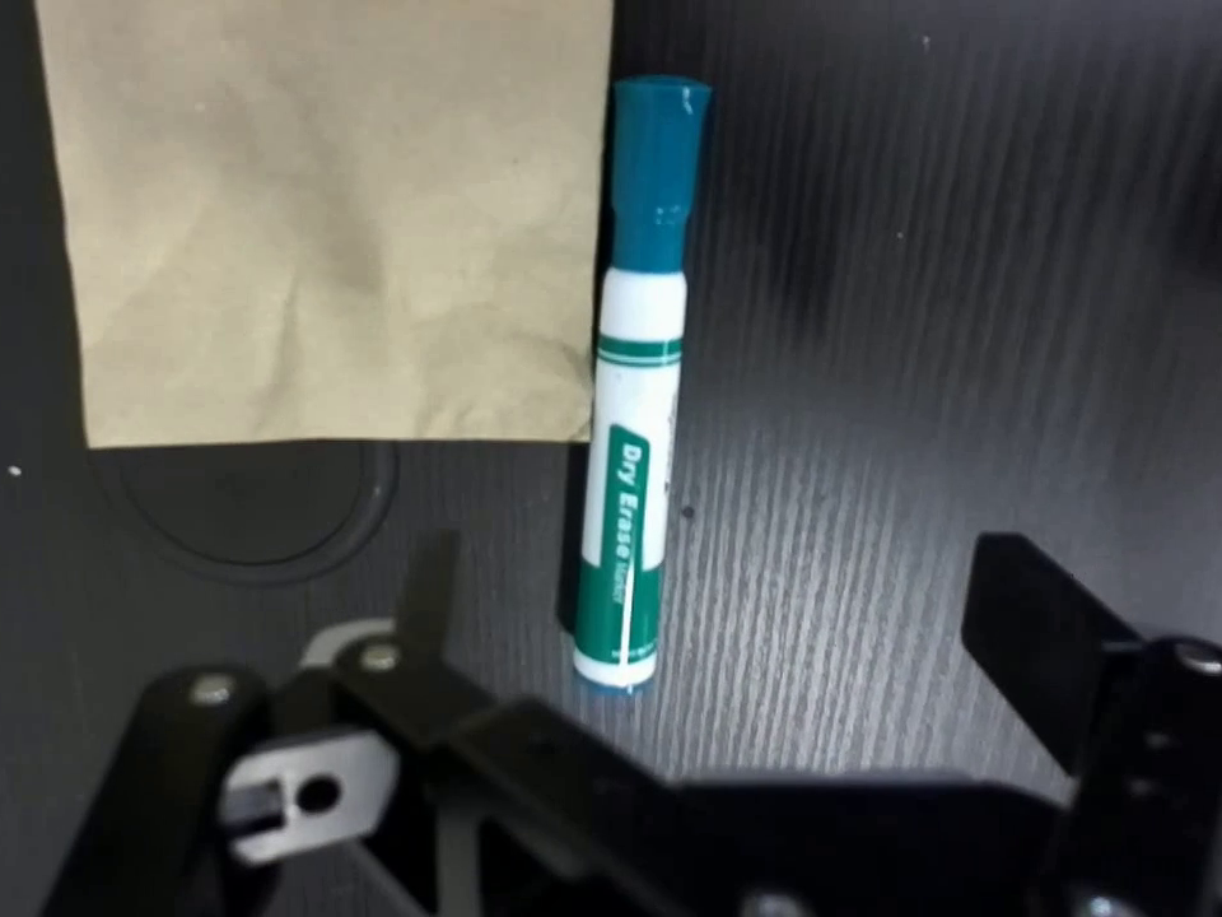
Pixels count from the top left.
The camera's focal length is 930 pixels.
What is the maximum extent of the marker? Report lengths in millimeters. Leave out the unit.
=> 131
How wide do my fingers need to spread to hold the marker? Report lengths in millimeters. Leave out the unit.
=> 18
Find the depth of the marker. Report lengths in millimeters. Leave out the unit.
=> 189
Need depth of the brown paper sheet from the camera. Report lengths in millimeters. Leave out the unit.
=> 193
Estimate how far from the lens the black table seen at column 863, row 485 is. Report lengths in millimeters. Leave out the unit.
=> 220
